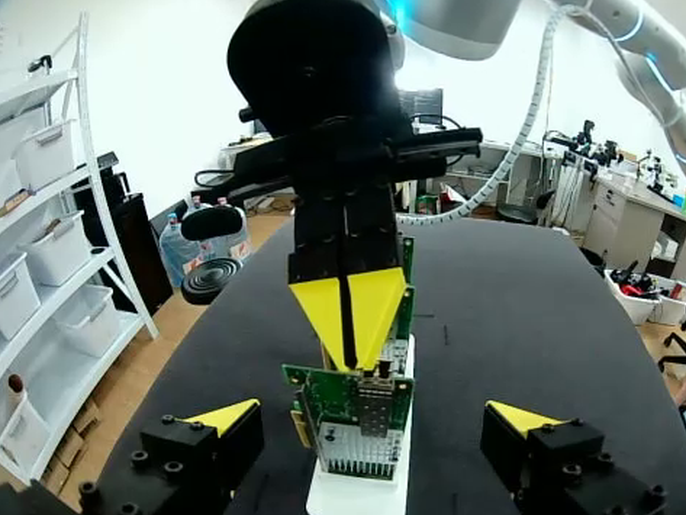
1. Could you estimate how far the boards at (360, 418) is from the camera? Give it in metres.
0.140 m
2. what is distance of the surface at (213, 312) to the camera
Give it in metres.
0.425 m
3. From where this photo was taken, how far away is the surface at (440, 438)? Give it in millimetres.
236 mm
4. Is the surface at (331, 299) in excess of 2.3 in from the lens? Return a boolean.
True
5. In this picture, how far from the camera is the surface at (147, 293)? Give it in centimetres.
162.4 cm
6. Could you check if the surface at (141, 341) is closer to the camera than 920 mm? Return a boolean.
False
